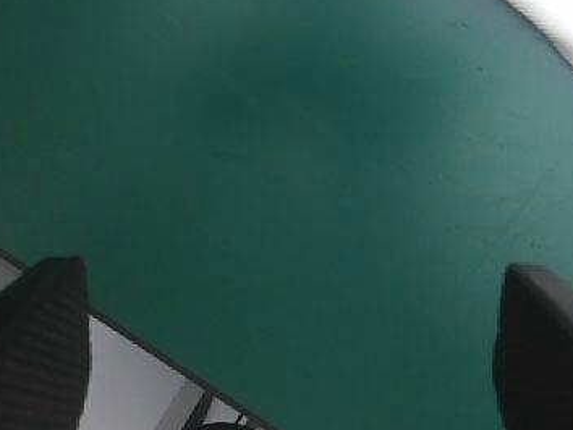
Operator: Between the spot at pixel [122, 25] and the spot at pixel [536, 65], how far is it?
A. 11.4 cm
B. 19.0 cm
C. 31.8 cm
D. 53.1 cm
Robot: A. 11.4 cm
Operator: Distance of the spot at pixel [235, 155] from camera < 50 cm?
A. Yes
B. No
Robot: A. Yes
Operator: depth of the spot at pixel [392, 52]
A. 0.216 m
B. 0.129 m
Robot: A. 0.216 m
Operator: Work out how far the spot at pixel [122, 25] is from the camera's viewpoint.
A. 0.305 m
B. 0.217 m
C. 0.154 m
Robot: B. 0.217 m
